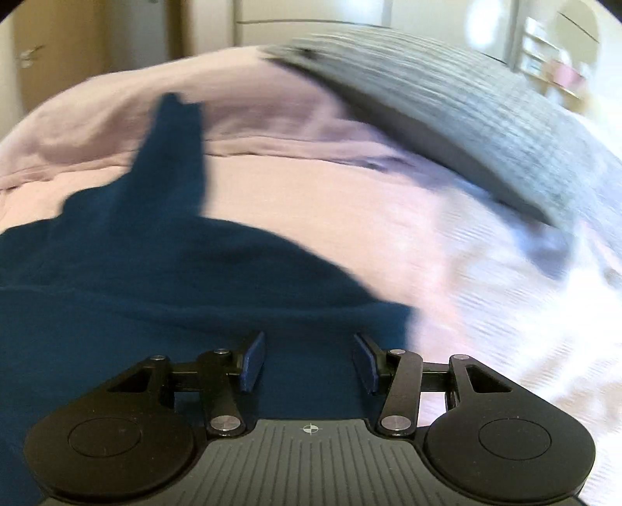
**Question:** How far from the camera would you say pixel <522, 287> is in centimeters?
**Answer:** 16.8

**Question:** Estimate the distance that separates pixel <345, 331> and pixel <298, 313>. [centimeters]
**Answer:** 2.4

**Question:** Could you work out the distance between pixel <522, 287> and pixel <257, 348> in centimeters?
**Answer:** 18.2

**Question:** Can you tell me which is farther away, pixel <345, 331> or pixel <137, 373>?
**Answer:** pixel <345, 331>

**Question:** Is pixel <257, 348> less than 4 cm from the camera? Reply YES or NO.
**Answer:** NO

